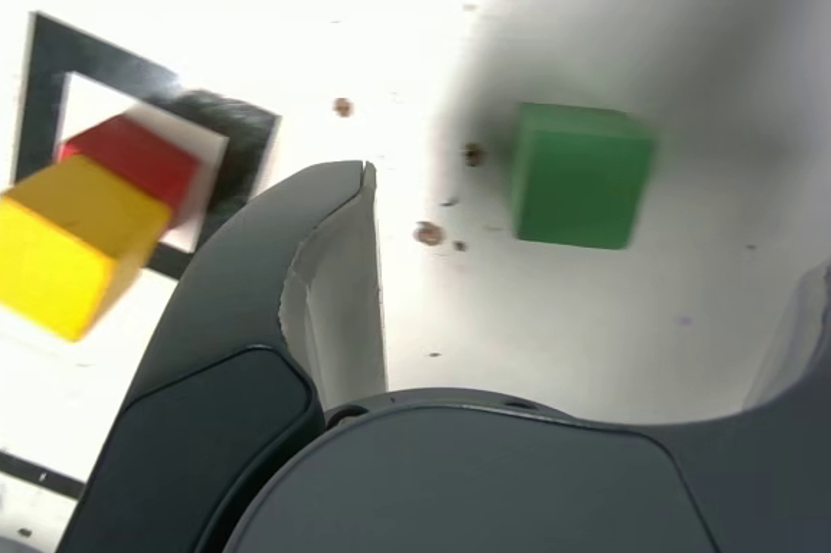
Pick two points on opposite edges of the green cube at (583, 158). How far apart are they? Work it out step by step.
Real size ~ 5.1 cm
Edges: (574, 244), (589, 108)
Size in the image = sqrt((589 - 574)**2 + (244 - 108)**2) = 137 px
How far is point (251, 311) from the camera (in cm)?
7.9
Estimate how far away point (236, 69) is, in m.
0.224
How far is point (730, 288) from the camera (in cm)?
23.9
